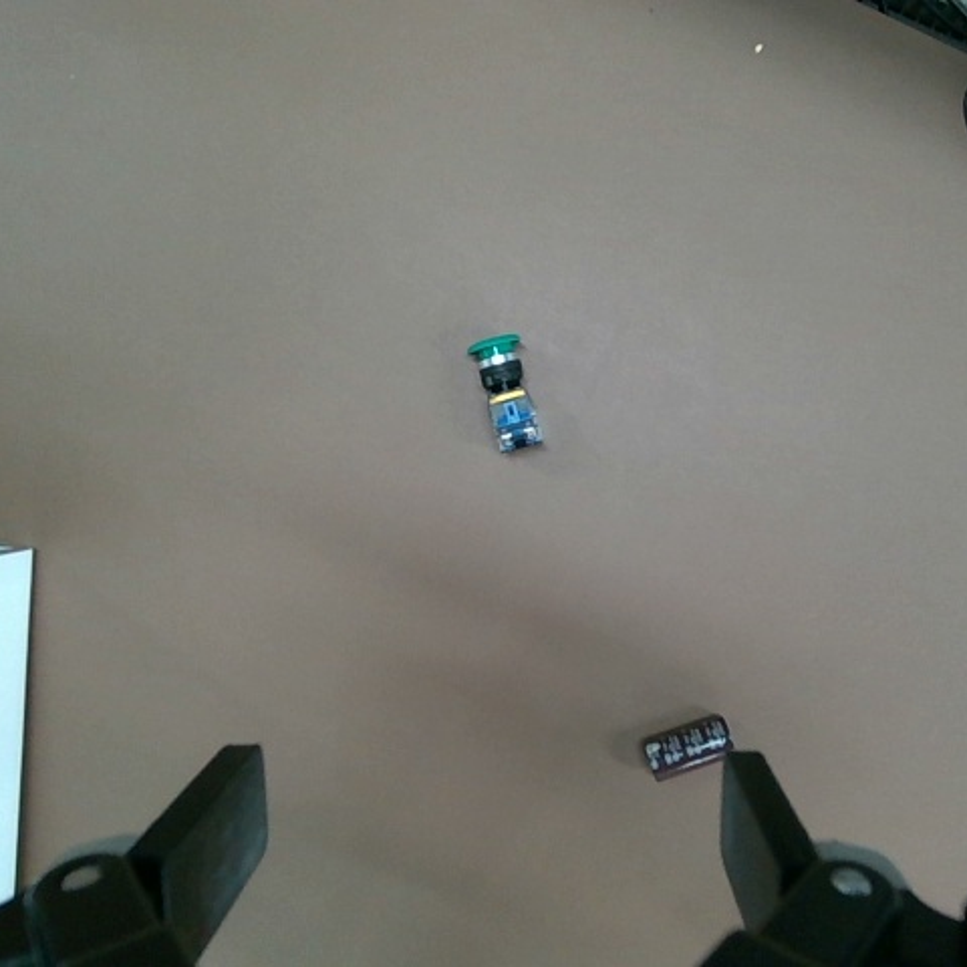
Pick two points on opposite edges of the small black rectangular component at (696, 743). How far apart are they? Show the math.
Real size ≈ 6.0 cm
Edge pixels: (647, 761), (727, 733)
Size in the image = sqrt((727 - 647)^2 + (761 - 733)^2) = 85 px
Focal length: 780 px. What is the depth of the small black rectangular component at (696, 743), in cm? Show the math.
Depth = focal length * real size / size in the image = 780 * 6.0 / 85 = 55.1 cm
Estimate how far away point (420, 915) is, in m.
0.587
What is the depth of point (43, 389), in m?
0.569
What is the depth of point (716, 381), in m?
0.559
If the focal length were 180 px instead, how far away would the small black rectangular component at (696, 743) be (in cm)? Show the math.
Depth = focal length * real size / size in the image = 180 * 6.0 / 85 = 12.7 cm
